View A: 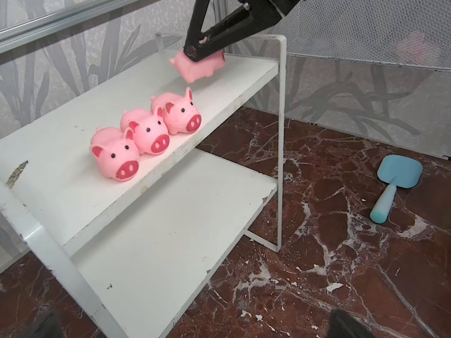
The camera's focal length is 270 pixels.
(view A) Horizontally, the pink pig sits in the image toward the left.
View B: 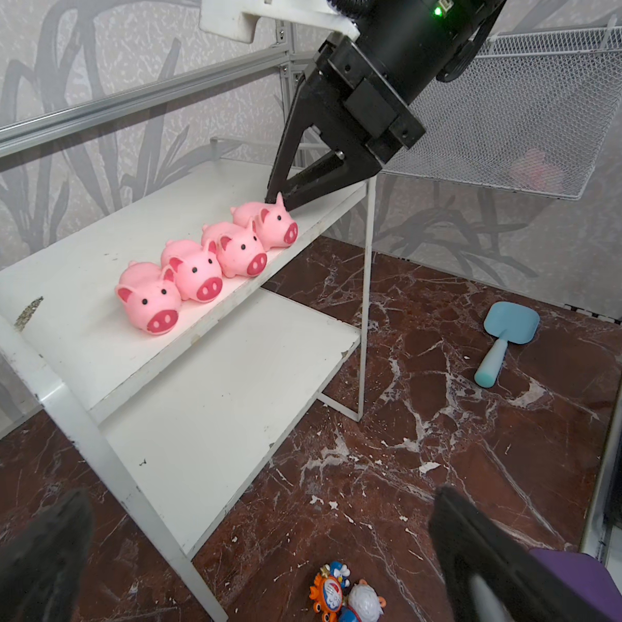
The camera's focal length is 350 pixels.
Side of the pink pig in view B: left.
